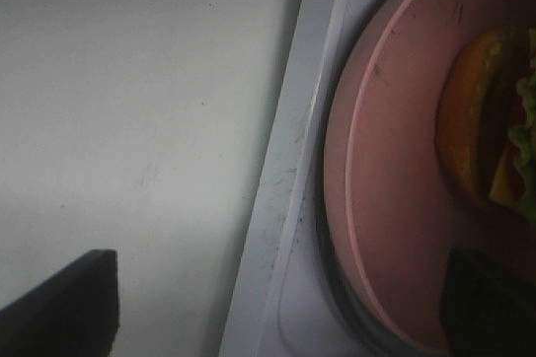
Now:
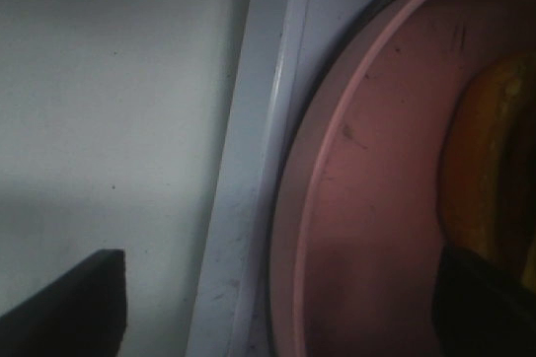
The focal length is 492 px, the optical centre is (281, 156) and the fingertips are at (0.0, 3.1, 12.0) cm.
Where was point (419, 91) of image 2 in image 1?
[426, 46]
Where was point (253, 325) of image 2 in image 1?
[302, 204]
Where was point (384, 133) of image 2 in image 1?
[400, 74]
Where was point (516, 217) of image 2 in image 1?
[491, 143]
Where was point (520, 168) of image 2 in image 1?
[495, 108]
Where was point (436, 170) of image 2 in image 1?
[435, 110]
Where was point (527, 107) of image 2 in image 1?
[503, 64]
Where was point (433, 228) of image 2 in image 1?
[432, 153]
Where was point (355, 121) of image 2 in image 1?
[383, 64]
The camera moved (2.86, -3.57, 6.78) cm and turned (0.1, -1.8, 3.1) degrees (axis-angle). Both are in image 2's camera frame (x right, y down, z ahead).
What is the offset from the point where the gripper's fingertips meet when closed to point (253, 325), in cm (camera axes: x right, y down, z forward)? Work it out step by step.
Match in image 1: (302, 204)
Lens distortion: small
Corrected for the turn = (302, 204) rotated by (-0.1, 1.8, -3.1) degrees = (320, 203)
Shift in y = 203 - 325 = -122 px
Pixels from centre = 203 - 156 = 47 px
Depth = (focal length · move down - pixels from centre · move ahead) / shift = (492 · (-3.57) - 47 · 6.78) / (-122) = (-1756.44 - 318.66) / (-122) = -2075.1 / (-122) = 17.0 cm
Right of the camera = (x - centre x) · depth / focal length = (253 - 281) · 17.0 / 492 = -1.0 cm
Down from the camera = (y - centre y) · depth / focal length = (325 - 156) · 17.0 / 492 = 5.8 cm
From the fingertips = (right, down, depth) - fingertips = (-1.0, 5.8, 17.0) - (0.0, 3.1, 12.0) = (-1.0, 2.7, 5.0) cm
Would the fingertips close on that exact spot? no
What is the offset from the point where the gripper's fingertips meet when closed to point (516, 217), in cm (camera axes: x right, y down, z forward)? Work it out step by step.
Match in image 1: (491, 143)
Lens distortion: small
Corrected for the turn = (491, 143) rotated by (-0.1, 1.8, -3.1) degrees = (508, 132)
Shift in y = 132 - 217 = -85 px
Pixels from centre = 132 - 156 = -24 px
Depth = (focal length · move down - pixels from centre · move ahead) / shift = (492 · (-3.57) - (-24) · 6.78) / (-85) = (-1756.44 - (-162.72)) / (-85) = -1593.72 / (-85) = 18.7 cm
Right of the camera = (x - centre x) · depth / focal length = (516 - 281) · 18.7 / 492 = 8.9 cm
Down from the camera = (y - centre y) · depth / focal length = (217 - 156) · 18.7 / 492 = 2.3 cm
From the fingertips = (right, down, depth) - fingertips = (8.9, 2.3, 18.7) - (0.0, 3.1, 12.0) = (8.9, -0.8, 6.7) cm
Would the fingertips close on that exact spot? no
